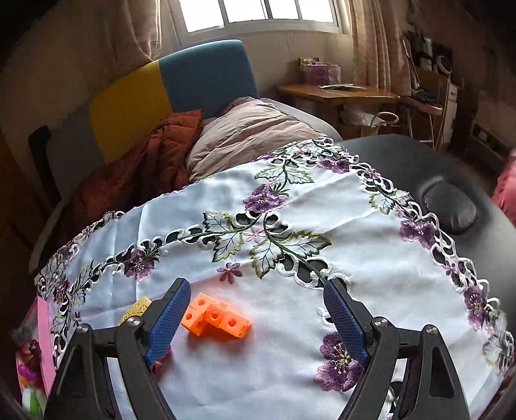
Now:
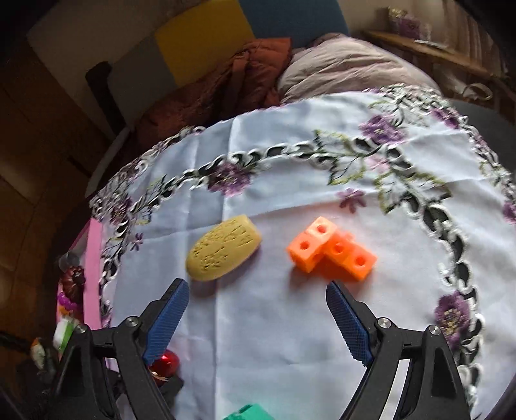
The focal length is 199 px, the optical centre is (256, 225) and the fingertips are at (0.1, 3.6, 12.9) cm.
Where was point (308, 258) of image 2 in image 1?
[191, 326]
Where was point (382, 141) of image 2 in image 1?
[262, 211]
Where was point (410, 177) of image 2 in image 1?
[287, 238]
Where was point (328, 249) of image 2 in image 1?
[208, 317]
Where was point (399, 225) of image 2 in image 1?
[274, 285]
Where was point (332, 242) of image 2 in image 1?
[210, 311]
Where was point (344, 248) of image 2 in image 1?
[219, 315]
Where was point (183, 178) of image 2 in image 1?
[106, 263]
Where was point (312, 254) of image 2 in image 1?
[194, 322]
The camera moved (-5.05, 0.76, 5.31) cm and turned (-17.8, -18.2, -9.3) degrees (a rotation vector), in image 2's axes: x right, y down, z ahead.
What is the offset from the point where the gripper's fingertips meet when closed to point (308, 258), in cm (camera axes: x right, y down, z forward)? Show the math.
Match in image 1: (191, 326)
Lens distortion: too large to triangulate
Depth by eye ~ 13.9 cm
Right of the camera = (x - centre x) * depth / focal length = (308 - 256) * 13.9 / 199 = 3.6 cm
Down from the camera = (y - centre y) * depth / focal length = (258 - 225) * 13.9 / 199 = 2.3 cm
Offset = (right, down, depth) - fingertips = (3.6, 2.3, 13.9) - (0.1, 3.6, 12.9) = (3.5, -1.3, 1.0) cm
If I closed now, would that point be between the fingertips? maybe
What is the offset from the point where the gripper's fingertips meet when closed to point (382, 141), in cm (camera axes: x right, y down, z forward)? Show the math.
Match in image 1: (262, 211)
Lens distortion: too large to triangulate
Depth by eye ~ 18.7 cm
Right of the camera ~ 15.0 cm
Down from the camera ~ -10.0 cm
Offset = (right, down, depth) - fingertips = (15.0, -10.0, 18.7) - (0.1, 3.6, 12.9) = (14.9, -13.6, 5.8) cm
If I closed now, would that point be between the fingertips? no
